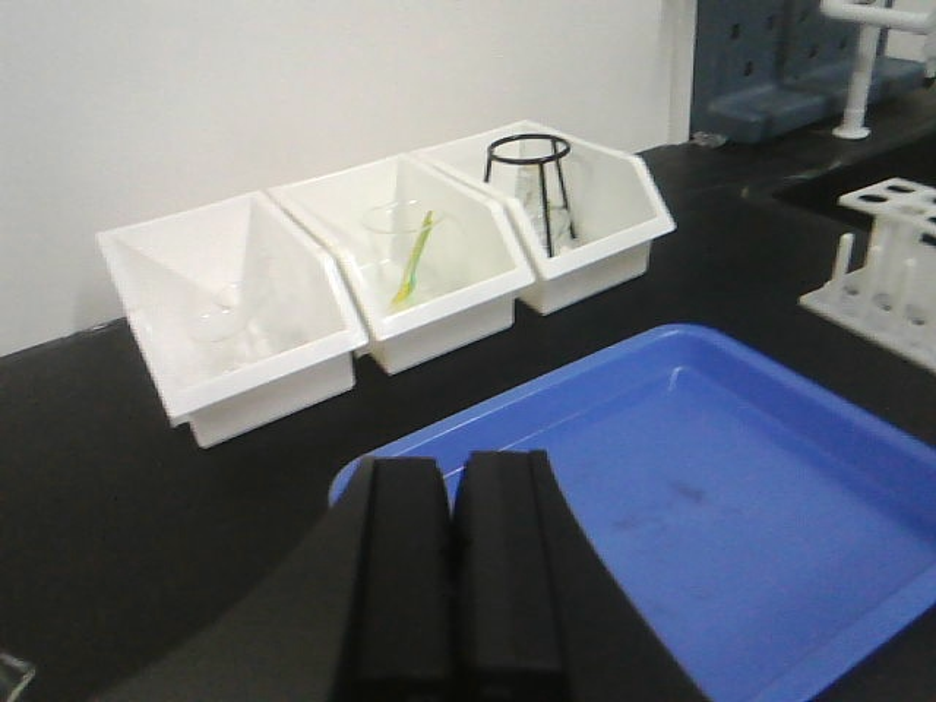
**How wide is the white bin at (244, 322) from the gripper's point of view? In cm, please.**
Around 15.3 centimetres

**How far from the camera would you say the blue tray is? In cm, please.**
Around 45.2 centimetres

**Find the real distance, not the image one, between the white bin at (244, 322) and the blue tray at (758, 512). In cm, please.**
Around 45.7 centimetres

